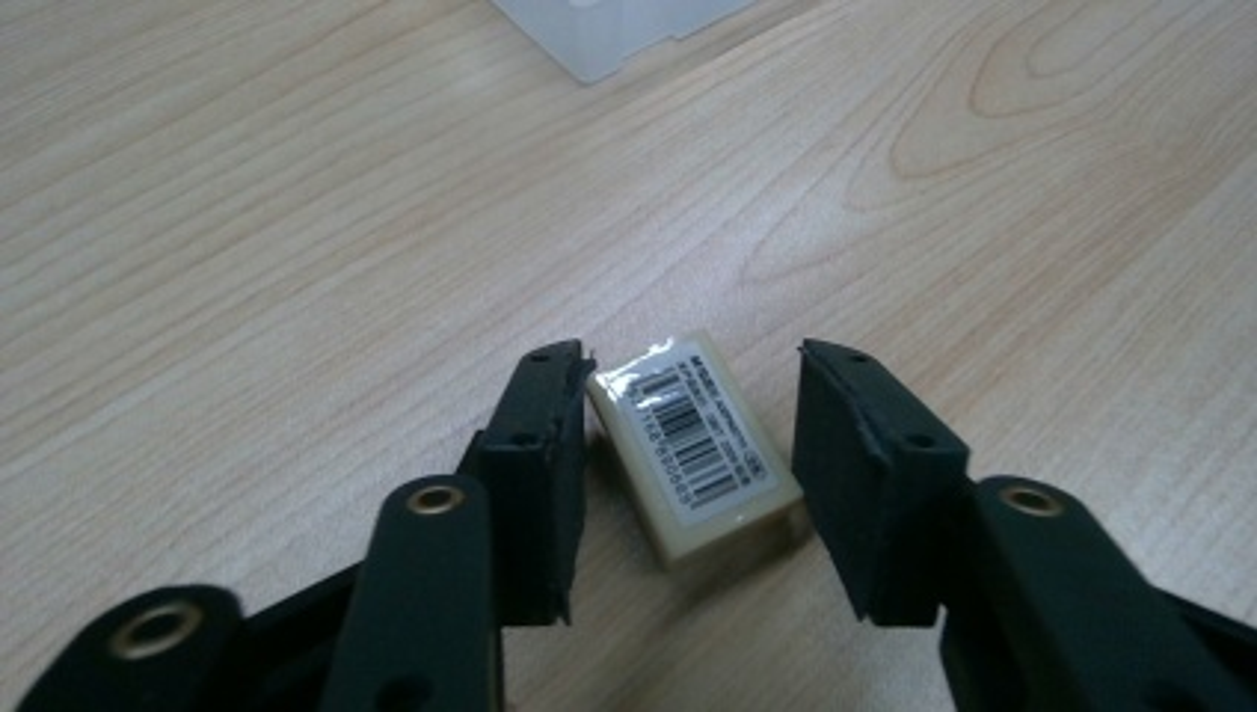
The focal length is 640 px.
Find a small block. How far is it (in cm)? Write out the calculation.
Pixel: (698, 446)
Opposite edges: (653, 345), (734, 536)
Apparent size = sqrt((734 - 653)^2 + (536 - 345)^2) = 207 px
True size: about 3.1 cm
Distance = focal length * true size / apparent size = 640 * 3.1 / 207 = 9.6 cm
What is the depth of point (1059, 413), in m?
0.114
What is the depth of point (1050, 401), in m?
0.115
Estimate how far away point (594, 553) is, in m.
0.103
